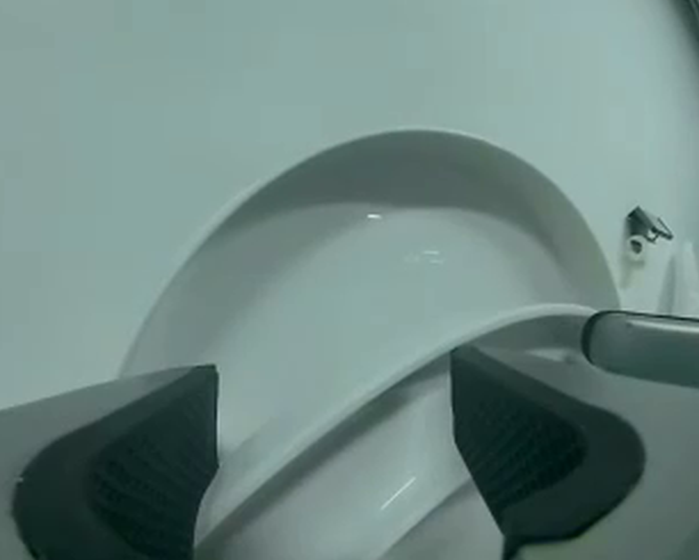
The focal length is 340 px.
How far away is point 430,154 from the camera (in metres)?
0.172

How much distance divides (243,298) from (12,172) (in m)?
0.288

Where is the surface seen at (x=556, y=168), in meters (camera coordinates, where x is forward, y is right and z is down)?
(0.649, 0.443, -0.213)

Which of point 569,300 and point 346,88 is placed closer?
point 569,300

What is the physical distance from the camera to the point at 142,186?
29.3 cm

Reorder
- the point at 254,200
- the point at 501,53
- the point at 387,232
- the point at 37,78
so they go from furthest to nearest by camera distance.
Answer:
the point at 501,53 → the point at 37,78 → the point at 387,232 → the point at 254,200

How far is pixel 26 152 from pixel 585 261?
1.588 feet

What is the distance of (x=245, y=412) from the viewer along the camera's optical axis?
0.546 ft

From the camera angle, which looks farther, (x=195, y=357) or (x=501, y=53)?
(x=501, y=53)

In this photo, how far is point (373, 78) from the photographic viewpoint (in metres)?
0.388

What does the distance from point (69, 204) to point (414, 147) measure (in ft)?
1.032

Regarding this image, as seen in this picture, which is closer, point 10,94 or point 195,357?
point 195,357

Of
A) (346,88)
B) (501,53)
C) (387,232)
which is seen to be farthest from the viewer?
(501,53)

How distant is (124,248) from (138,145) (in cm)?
10.3

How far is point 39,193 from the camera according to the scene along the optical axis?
24.5 cm

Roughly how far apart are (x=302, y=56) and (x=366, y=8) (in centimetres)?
12.9

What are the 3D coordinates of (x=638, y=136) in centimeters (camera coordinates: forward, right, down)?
(87.7, 95.0, -39.6)

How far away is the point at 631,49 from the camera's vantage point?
799 millimetres

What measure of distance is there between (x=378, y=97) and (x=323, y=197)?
30.6 cm

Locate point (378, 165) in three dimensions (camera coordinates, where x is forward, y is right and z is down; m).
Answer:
(0.165, 0.015, -0.056)

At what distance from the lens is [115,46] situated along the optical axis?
0.240 meters

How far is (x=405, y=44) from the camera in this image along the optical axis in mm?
401

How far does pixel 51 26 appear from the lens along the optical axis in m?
0.202
